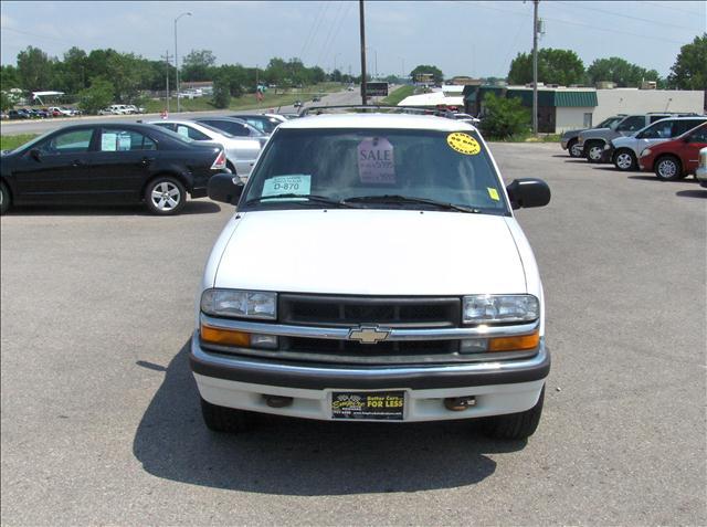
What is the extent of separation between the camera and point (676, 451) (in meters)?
4.08

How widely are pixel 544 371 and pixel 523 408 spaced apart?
0.72 feet

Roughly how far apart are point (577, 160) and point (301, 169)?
78.4 feet

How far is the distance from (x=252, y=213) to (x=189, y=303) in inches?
108

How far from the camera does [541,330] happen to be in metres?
3.77

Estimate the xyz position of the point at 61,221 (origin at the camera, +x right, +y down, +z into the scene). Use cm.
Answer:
(-469, -67, 1208)

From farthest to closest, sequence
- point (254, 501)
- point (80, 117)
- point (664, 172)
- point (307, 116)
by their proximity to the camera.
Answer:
point (80, 117) → point (664, 172) → point (307, 116) → point (254, 501)

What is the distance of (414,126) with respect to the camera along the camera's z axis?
5.09m

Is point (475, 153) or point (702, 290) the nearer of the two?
point (475, 153)

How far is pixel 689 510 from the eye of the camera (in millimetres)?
3494

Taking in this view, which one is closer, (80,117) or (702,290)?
(702,290)

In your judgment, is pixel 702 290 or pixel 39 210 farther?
pixel 39 210

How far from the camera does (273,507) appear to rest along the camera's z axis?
11.6 ft

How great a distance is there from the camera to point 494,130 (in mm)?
48219

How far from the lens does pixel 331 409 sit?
3.60 metres

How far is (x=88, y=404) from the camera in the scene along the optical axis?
4.77 meters

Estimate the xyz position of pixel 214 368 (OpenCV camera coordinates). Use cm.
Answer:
(-67, 51, 362)

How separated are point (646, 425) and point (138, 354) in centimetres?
360

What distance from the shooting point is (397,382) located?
137 inches

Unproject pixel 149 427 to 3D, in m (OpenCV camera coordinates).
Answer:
(-1.20, 0.96, 4.41)

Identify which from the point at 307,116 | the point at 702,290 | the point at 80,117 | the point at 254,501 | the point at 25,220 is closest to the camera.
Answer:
the point at 254,501

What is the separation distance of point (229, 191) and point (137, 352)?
1.46m

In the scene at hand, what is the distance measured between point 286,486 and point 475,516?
3.05 feet
